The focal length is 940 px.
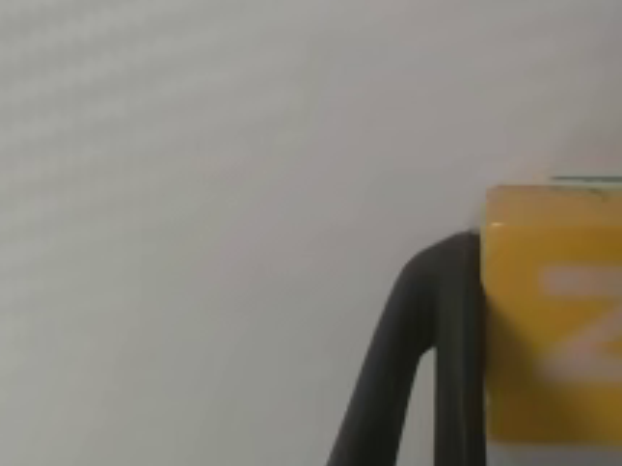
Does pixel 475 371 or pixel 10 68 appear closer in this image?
pixel 475 371

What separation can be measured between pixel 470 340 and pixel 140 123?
5.3 centimetres

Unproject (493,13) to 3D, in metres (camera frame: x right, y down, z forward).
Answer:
(0.022, -0.027, 0.114)

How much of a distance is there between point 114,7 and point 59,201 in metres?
0.027

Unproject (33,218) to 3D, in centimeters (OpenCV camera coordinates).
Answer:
(-3.6, -0.1, 13.6)

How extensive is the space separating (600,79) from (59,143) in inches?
2.74

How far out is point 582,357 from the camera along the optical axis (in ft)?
0.364

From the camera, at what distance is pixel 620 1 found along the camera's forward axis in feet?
0.362

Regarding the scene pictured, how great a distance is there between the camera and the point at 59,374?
0.469 feet

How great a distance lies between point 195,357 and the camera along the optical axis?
5.41 inches

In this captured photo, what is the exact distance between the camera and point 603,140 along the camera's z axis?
0.380 feet

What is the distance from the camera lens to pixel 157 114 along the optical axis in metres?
0.128

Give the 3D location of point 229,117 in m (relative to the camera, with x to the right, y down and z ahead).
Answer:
(-0.009, -0.014, 0.126)

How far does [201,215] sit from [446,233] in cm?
3.2

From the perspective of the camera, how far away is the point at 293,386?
0.446 feet

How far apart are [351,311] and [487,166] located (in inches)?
1.09

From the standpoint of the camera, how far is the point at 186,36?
124 mm

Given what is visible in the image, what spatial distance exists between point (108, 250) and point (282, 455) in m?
0.038

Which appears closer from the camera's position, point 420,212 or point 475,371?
point 475,371

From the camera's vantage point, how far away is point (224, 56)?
0.406 ft
